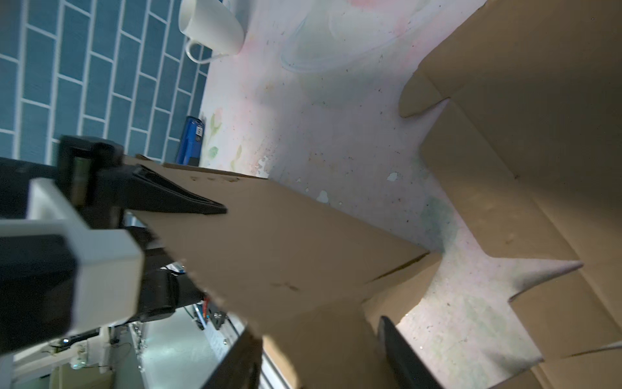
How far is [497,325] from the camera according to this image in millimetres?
185

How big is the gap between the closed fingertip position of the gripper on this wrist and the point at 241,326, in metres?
0.384

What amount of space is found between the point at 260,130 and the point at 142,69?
0.383m

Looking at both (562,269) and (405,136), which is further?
(405,136)

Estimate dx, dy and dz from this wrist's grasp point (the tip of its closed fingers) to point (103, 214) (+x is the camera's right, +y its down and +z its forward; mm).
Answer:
(-133, -44, 43)

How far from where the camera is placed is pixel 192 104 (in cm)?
63.1

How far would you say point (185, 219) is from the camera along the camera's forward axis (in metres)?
0.156

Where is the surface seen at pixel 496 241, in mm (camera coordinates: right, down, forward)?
(148, 29, 180)

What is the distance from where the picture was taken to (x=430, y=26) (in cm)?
23.1

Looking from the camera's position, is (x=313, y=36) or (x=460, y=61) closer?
(x=460, y=61)

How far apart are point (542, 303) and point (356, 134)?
0.734 feet

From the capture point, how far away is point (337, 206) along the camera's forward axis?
293mm

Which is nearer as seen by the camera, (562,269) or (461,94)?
(562,269)

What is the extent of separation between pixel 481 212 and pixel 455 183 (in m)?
0.032

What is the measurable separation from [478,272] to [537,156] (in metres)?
0.100

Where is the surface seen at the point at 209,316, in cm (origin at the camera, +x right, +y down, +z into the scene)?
(-23.3, 22.9, 47.6)

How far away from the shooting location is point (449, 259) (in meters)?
0.208

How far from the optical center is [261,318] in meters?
0.081

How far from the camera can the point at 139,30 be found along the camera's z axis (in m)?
0.508

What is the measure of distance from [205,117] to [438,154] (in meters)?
0.564

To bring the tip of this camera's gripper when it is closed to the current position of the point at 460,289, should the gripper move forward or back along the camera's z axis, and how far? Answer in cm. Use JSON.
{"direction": "forward", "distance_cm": 10.8}

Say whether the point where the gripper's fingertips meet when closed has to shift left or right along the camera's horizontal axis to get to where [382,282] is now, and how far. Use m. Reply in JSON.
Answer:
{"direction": "right", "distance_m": 0.040}

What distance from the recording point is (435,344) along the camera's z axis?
21.2 cm

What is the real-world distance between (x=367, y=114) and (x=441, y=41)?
3.76 inches

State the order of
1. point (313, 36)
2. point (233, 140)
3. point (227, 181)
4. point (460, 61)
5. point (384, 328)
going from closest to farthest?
point (384, 328) < point (460, 61) < point (227, 181) < point (313, 36) < point (233, 140)

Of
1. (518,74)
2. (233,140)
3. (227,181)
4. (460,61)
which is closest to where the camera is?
(518,74)

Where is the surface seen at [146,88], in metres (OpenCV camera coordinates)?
(-0.426, -0.271, 0.551)
